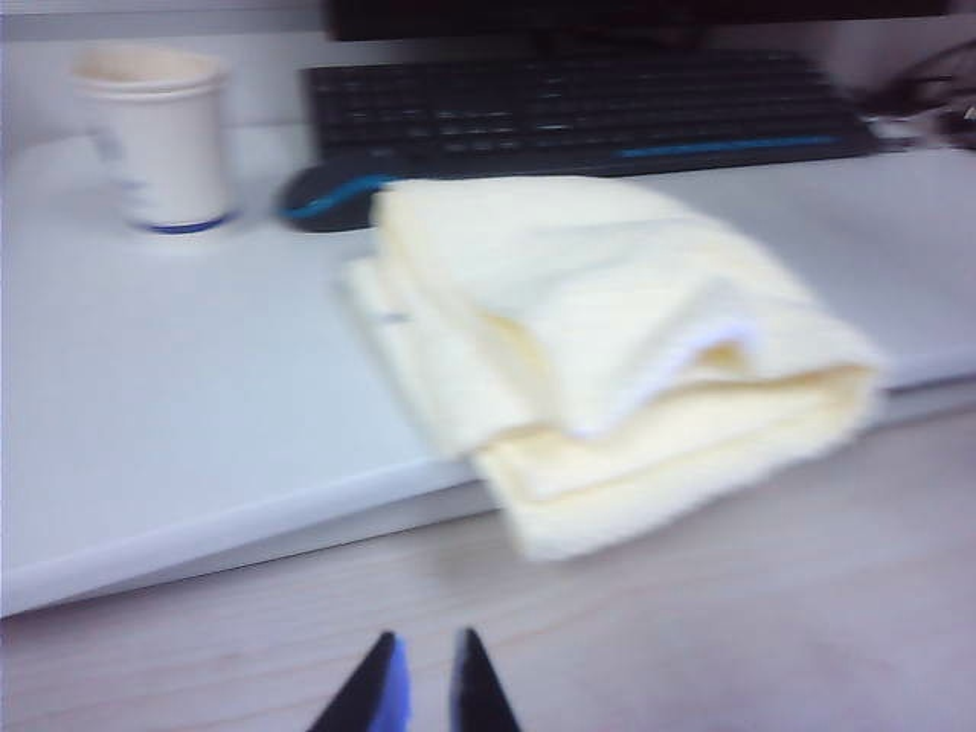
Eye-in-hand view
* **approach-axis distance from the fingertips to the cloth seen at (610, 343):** 6.4 inches
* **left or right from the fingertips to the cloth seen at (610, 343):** right
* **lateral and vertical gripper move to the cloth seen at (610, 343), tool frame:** right 1.9 inches, down 1.4 inches
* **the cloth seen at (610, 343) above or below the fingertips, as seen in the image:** above
